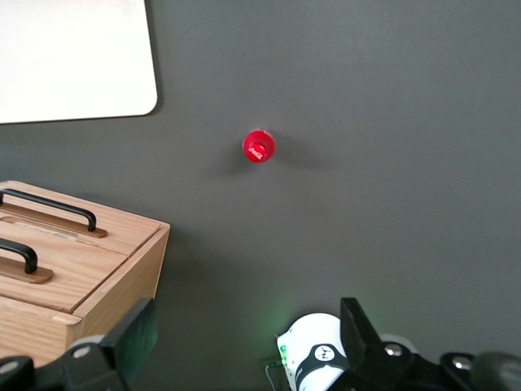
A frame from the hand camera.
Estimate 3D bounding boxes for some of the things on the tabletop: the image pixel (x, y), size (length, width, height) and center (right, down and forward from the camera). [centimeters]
red bottle: [259, 145]; [4.7, 4.0, 16.7]; [-0.2, -8.9, 52.6] cm

